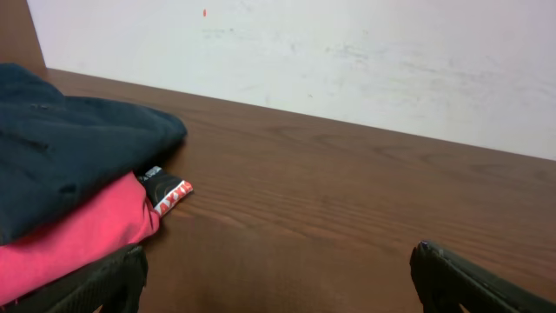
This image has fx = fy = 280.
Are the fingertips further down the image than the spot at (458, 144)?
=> Yes.
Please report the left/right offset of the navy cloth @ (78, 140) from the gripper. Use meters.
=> Roughly 0.168 m left.
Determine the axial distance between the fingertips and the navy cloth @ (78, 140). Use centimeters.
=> About 14.4 cm along the axis.
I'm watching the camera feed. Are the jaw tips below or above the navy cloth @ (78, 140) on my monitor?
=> The jaw tips appear below the navy cloth @ (78, 140) in the photo.
